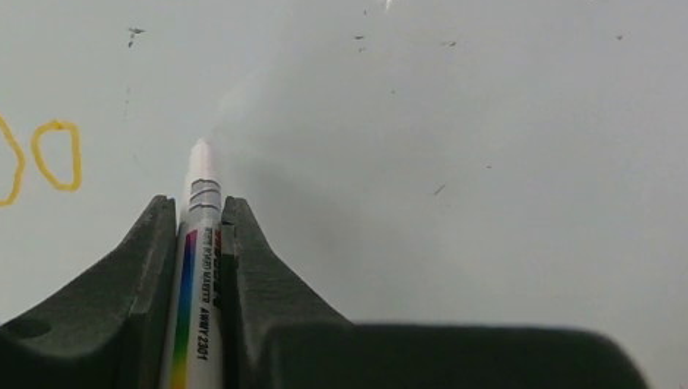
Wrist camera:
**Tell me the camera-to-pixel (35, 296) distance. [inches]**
9.2

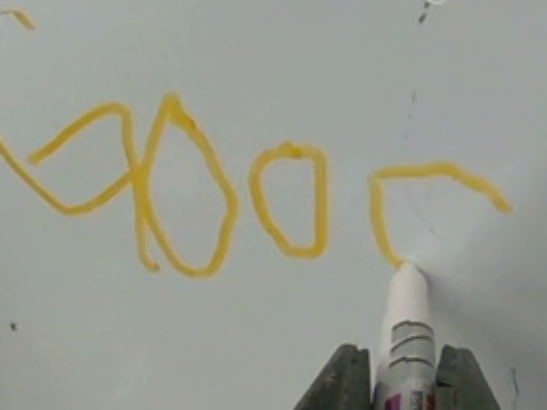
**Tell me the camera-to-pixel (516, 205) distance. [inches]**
7.0

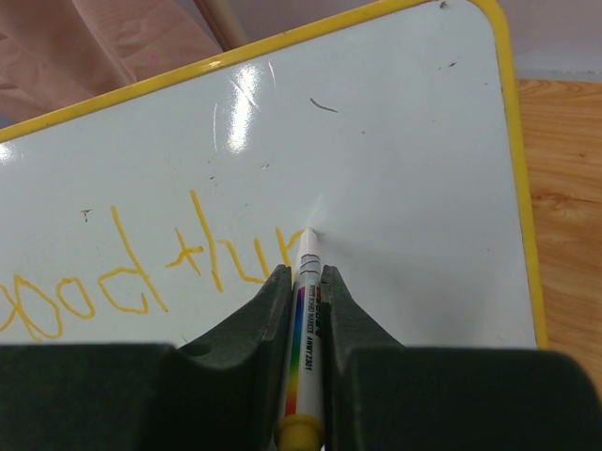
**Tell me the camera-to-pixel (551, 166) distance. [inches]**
14.1

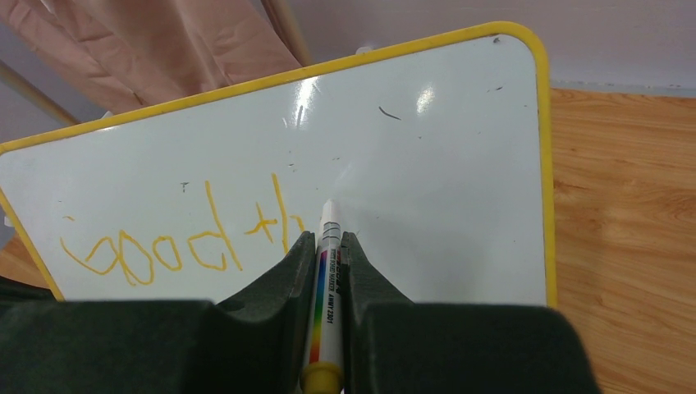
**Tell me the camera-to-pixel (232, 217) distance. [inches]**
8.6

